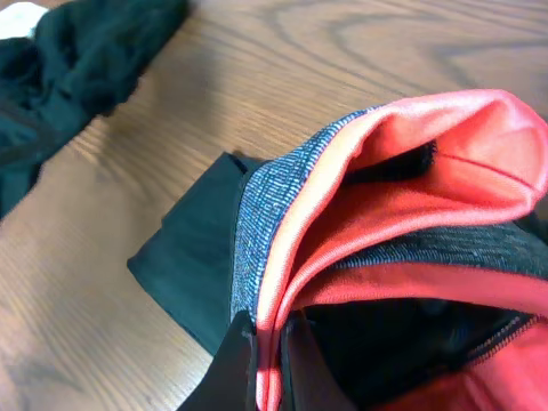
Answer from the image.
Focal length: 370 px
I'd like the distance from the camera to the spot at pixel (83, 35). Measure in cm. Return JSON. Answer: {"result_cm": 47.6}
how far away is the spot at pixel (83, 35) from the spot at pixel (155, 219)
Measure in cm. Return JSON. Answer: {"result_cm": 28.3}
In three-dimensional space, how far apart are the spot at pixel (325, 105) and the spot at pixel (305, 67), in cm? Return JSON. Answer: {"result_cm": 5.3}
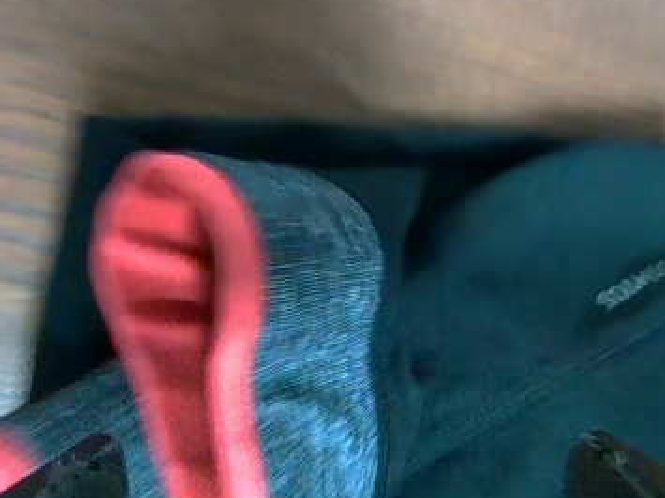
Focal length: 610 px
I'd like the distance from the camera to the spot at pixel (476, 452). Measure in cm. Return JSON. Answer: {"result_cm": 22.4}
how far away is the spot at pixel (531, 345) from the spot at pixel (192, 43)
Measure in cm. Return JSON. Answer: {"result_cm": 16.6}
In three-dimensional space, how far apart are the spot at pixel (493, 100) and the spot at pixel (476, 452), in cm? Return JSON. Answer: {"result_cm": 13.7}
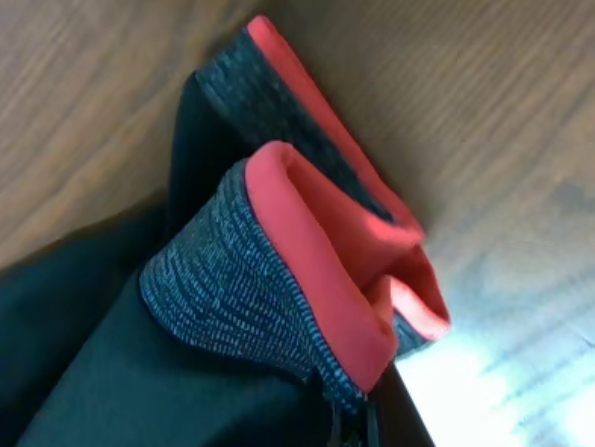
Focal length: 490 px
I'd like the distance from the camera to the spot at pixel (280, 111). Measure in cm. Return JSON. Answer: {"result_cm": 26.3}
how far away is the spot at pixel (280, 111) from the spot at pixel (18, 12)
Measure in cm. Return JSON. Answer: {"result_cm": 18.4}
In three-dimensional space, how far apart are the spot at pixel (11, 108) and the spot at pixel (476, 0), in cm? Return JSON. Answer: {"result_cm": 28.7}
